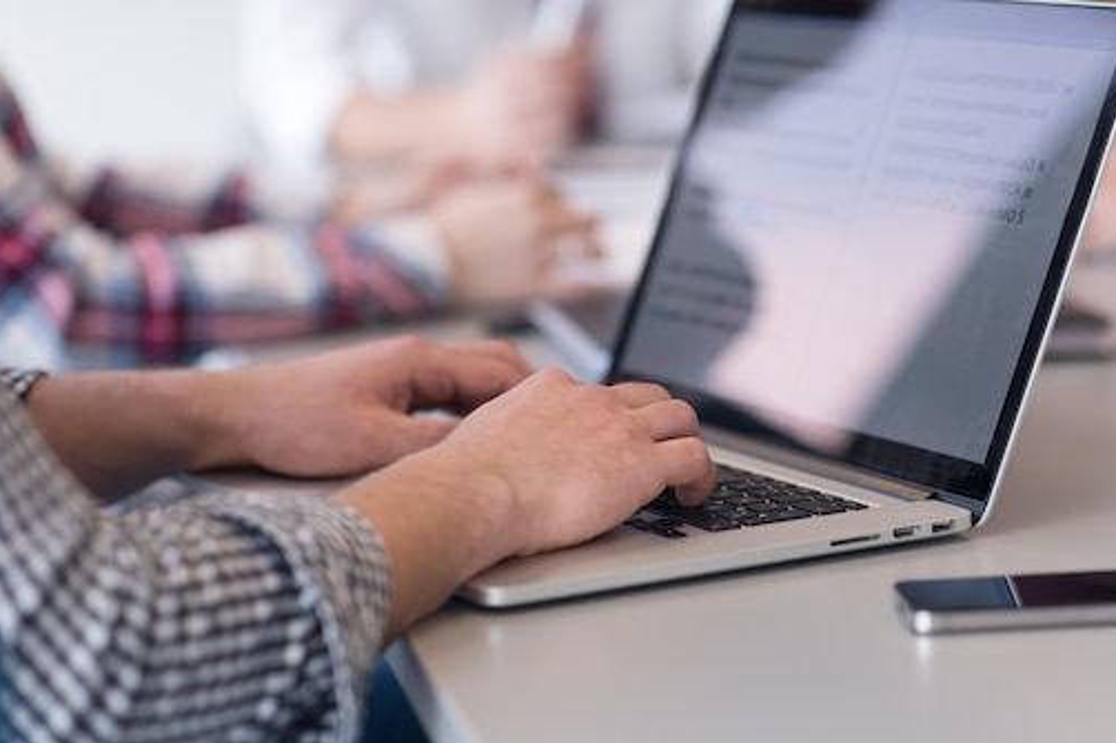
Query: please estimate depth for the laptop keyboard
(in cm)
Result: 123.6 cm
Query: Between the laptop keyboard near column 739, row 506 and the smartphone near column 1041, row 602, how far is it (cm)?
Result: 16.7 cm
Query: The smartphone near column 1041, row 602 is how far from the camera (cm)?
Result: 112.5 cm
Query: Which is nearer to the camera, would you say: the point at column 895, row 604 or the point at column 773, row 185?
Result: the point at column 895, row 604
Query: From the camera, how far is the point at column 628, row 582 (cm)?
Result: 115.7 cm
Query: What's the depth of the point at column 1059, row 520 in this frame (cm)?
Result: 126.2 cm
